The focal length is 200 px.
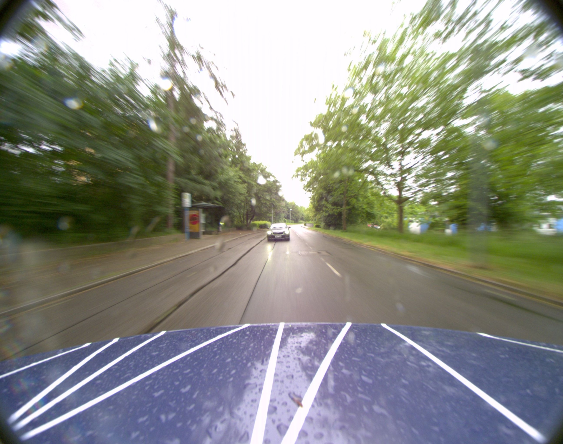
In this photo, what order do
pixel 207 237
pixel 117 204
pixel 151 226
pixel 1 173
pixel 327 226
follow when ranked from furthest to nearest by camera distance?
pixel 327 226
pixel 207 237
pixel 151 226
pixel 117 204
pixel 1 173

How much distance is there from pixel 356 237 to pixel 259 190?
22.9 metres

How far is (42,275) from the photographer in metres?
5.55

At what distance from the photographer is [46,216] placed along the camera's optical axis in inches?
241

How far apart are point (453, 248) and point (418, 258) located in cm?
313

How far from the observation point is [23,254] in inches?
230

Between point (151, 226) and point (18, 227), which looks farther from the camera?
point (151, 226)

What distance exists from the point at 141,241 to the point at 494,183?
2278 cm

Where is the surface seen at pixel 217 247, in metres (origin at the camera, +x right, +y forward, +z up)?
(-4.19, 12.82, -1.53)

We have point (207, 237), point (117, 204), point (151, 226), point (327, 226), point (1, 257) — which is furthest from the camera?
point (327, 226)

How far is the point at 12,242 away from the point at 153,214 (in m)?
6.18

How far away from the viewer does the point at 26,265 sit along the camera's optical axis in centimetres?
570

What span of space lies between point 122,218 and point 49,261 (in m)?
3.55

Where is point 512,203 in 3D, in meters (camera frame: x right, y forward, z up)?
(19.76, 16.98, 1.80)

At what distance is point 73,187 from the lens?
7068 mm

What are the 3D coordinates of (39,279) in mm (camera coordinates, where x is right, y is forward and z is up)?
(-6382, 5197, -1458)

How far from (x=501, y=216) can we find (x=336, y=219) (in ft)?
59.7

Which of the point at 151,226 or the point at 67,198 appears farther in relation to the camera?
the point at 151,226

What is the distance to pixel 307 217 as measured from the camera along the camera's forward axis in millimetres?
62861

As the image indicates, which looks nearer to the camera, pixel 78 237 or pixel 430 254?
pixel 78 237

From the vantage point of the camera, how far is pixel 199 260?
874 cm

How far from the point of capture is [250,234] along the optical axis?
24.3 metres

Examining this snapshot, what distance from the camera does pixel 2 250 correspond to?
5562 millimetres
